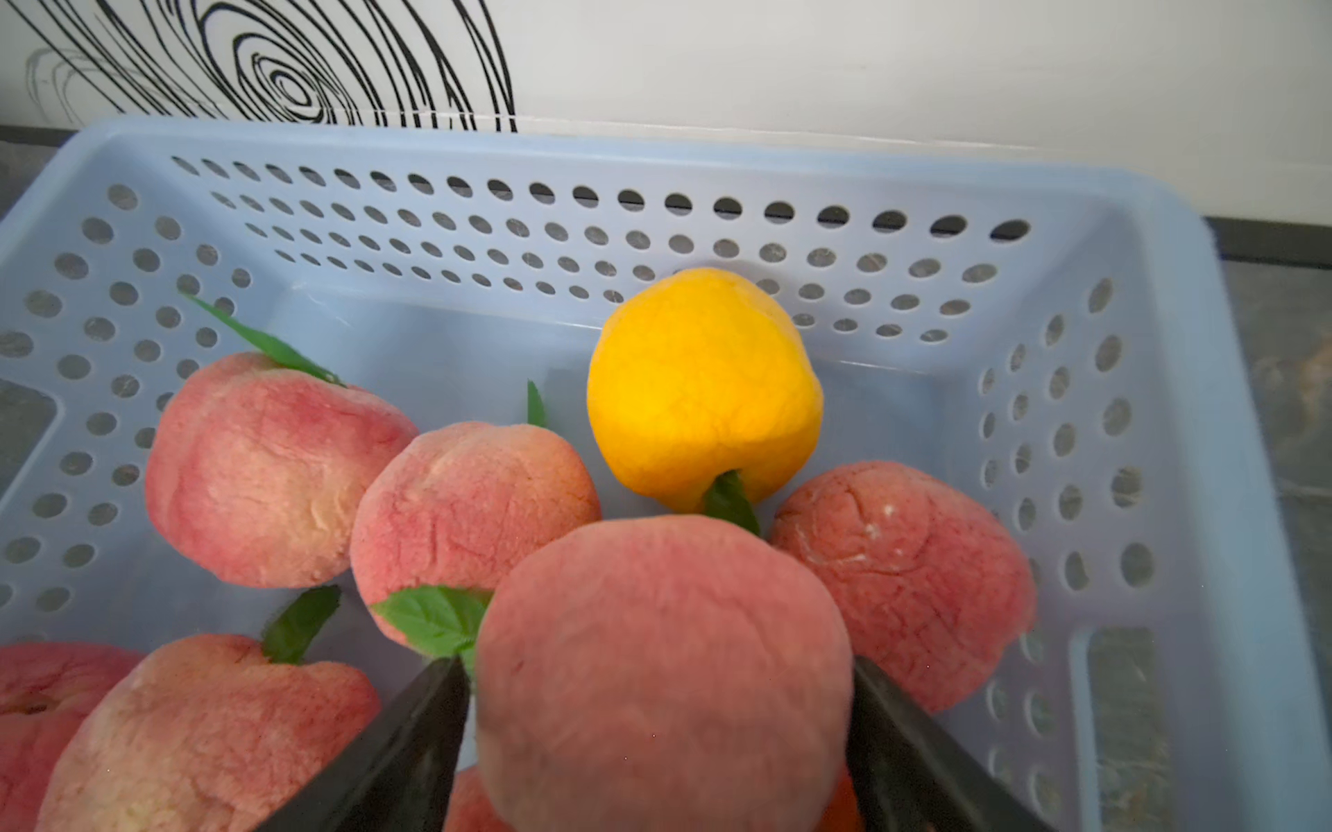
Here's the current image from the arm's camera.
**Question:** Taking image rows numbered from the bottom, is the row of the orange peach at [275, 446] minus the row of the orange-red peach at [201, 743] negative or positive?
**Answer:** positive

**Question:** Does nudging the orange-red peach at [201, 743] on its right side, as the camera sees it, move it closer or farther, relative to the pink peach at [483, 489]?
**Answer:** farther

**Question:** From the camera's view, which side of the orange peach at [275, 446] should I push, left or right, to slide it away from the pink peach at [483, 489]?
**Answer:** right

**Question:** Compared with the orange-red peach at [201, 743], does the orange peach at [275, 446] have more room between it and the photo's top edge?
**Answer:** no

